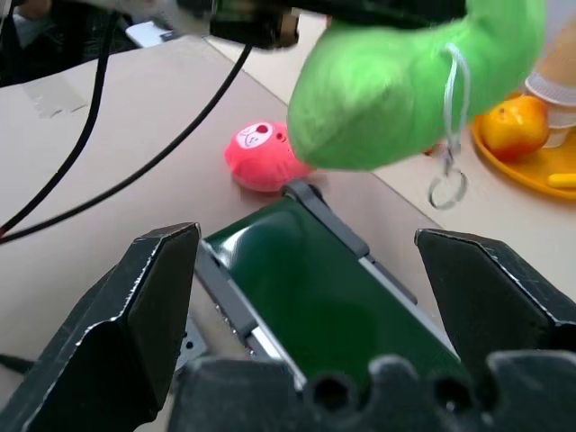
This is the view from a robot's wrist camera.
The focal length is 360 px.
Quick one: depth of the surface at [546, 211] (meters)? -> 0.37
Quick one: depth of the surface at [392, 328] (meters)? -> 0.22
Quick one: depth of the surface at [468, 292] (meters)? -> 0.08
